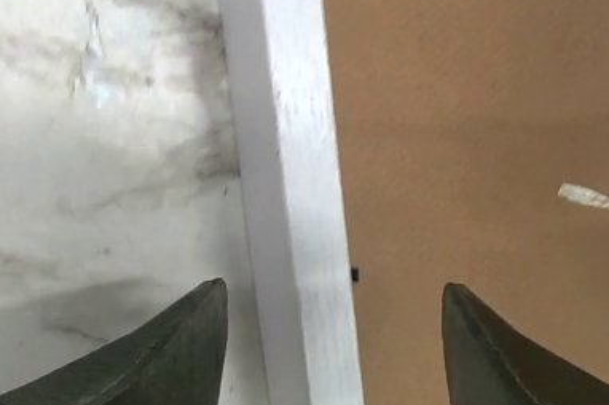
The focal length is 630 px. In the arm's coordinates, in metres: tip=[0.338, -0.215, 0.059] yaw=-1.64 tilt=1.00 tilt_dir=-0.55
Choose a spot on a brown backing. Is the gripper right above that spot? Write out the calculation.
Brown backing: at (560, 3)
Going straight down, the gripper lands at: (280, 284)
Error right in the picture ≈ 0.114 m
Error up in the picture ≈ 0.095 m
Picture right, in the arm's axes = (cos(yaw), sin(yaw)) = (cos(-1.64), sin(-1.64)) = (-0.069, -0.998)
Picture up, in the arm's axes = (-sin(yaw), cos(yaw)) = (0.998, -0.069)
Move = error right × picture right + error up × picture up = 0.114 × (-0.069, -0.998) + 0.095 × (0.998, -0.069) = (0.087, -0.120) m
Goal = tip + move = (0.338, -0.215) + (0.087, -0.120) = (0.425, -0.335) m
Distance to move = √(0.087² + (-0.120)²) = 0.148 m
Lined up (within 0.02 m)? 0.148 ≥ 0.02, so no
